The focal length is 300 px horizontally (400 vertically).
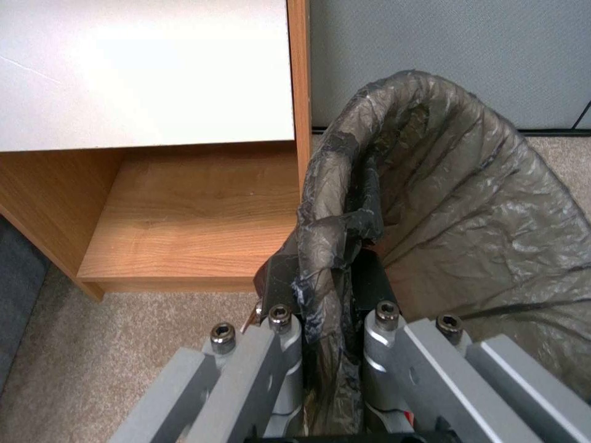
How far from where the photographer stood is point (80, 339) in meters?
0.461

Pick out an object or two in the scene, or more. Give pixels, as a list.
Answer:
- folded liner [333, 227]

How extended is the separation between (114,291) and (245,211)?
239 millimetres

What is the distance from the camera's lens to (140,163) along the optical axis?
20.80 inches

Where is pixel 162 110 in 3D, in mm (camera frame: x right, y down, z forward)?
(-112, -73, 256)

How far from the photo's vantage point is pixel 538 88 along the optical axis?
56.4 cm

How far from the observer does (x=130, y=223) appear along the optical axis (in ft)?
1.554

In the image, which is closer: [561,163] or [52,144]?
[52,144]

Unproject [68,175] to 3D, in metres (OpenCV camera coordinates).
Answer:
(-0.318, -0.051, 0.419)

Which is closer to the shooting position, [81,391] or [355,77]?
[81,391]

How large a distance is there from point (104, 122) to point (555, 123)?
2.570 feet

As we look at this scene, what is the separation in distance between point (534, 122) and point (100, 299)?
33.51 inches

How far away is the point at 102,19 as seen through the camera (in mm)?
209

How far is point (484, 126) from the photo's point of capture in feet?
0.550

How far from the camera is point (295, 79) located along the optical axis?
236mm

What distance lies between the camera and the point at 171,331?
1.515 feet

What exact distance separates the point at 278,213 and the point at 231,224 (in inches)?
2.89

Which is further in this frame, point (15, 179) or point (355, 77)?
point (355, 77)
